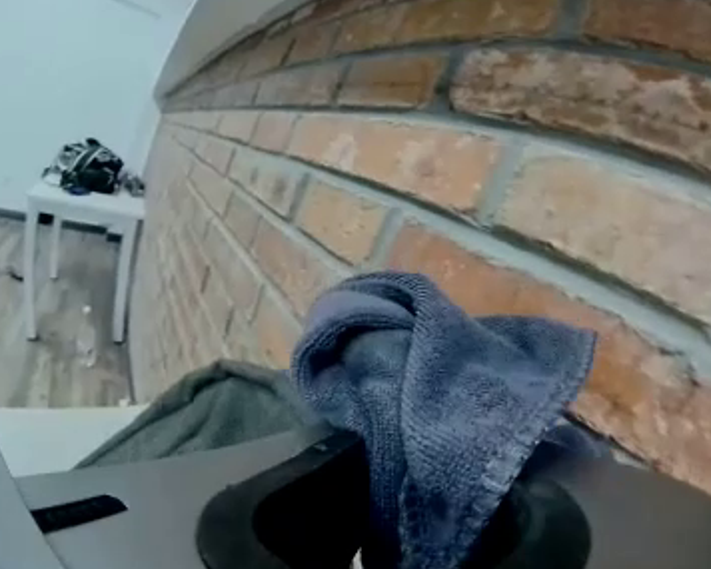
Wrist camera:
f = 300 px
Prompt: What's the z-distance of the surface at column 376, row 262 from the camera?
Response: Around 19.5 centimeters.

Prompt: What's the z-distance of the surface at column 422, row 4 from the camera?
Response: Around 18.5 centimeters.

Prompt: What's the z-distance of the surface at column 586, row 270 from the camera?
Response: Around 10.5 centimeters.

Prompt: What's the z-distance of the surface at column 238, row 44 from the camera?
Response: Around 59.8 centimeters.

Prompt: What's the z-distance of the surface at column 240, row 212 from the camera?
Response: Around 37.8 centimeters.

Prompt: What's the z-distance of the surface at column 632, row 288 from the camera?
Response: Around 9.1 centimeters.

